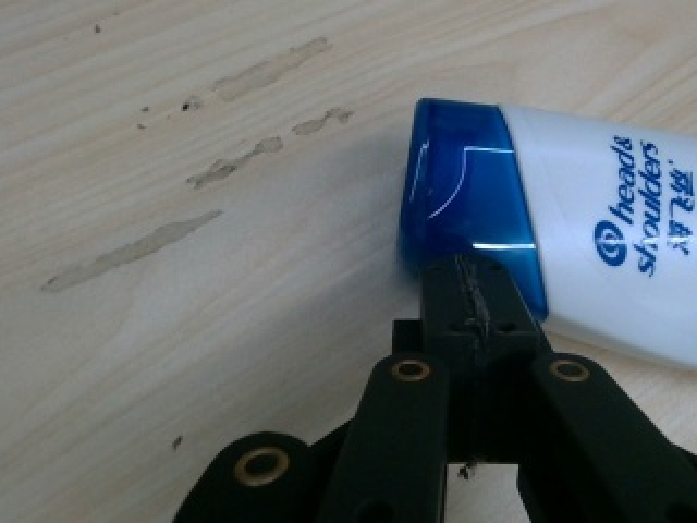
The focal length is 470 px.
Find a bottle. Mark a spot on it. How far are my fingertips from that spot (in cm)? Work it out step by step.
Where the fingertips would meet: at (458, 293), depth ≈ 11.4 cm
Bottle: at (682, 245), depth ≈ 11.5 cm
Forward = object depth - fingertip depth = 11.5 - 11.4 = 0.1 cm
Right of the fingertips ≈ 5.5 cm
Down from the fingertips ≈ -1.2 cm
Total distance = sqrt(forward^2 + right^2 + down^2) = sqrt(0.1^2 + 5.5^2 + (-1.2)^2) = 5.6 cm
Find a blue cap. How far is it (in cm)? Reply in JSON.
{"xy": [465, 205], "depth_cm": 11.8}
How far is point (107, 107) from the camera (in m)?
0.140
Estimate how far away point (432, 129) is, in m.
0.119
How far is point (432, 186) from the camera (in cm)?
11.8
